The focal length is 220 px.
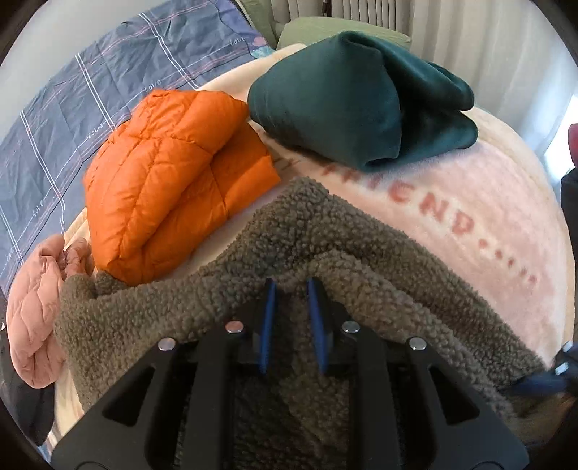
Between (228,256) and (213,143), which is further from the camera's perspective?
(213,143)

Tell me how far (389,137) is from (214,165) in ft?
0.546

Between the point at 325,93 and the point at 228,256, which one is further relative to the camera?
the point at 325,93

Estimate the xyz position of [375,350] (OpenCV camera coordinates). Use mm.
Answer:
(28, 39, 60)

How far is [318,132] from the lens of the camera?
20.8 cm

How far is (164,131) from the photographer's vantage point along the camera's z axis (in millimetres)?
167

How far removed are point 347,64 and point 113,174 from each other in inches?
9.74

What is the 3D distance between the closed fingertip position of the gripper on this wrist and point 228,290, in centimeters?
4.2

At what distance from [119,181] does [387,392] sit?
0.237 m

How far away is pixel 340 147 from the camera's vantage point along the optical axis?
0.202 meters

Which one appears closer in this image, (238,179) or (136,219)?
(136,219)

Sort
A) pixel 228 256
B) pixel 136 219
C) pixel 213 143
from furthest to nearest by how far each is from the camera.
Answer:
pixel 213 143, pixel 136 219, pixel 228 256

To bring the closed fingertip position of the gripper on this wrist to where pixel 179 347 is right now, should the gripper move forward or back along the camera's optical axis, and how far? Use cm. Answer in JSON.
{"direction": "back", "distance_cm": 7.1}

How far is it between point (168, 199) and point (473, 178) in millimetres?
314

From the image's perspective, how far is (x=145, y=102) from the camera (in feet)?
0.739

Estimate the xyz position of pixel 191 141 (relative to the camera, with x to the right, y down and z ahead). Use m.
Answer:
(-0.084, -0.076, 0.166)

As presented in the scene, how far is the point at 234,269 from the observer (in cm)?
11.1

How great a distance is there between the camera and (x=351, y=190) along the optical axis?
8.17 inches

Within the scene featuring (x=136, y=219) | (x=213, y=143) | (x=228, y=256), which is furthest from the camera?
(x=213, y=143)

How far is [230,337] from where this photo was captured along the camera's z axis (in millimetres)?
67

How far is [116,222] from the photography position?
0.475 feet

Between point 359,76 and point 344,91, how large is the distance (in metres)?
0.019

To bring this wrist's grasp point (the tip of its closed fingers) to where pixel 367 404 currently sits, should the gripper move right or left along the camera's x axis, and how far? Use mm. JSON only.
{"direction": "right", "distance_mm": 20}

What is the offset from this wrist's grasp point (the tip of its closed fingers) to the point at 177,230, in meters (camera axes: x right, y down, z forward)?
(-0.096, -0.035, 0.045)

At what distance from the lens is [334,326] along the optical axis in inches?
2.97

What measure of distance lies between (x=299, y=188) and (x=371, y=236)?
0.049 metres

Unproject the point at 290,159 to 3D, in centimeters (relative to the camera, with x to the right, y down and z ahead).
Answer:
(0.3, -8.4, 25.5)
